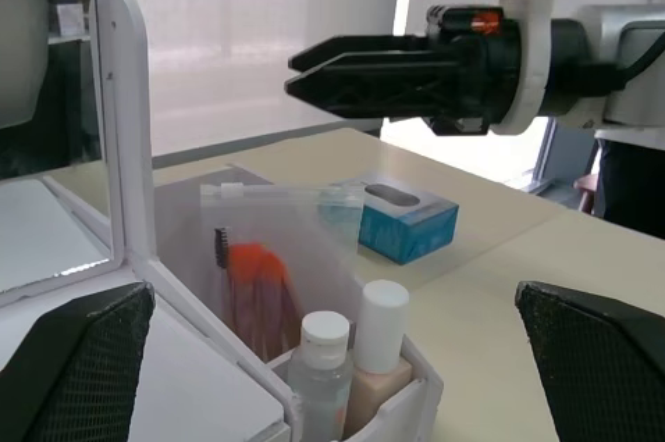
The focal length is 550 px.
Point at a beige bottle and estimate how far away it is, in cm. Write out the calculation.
Location: (381, 373)
Edge pixels: (377, 411), (392, 282)
Size in the image = √((392 - 377)² + (411 - 282)²) = 130 px
Real size ≈ 6.8 cm
Depth = focal length × real size / size in the image = 550 × 6.8 / 130 = 28.8 cm
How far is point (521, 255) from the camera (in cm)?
56.9
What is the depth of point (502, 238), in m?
0.603
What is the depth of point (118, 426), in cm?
8.2
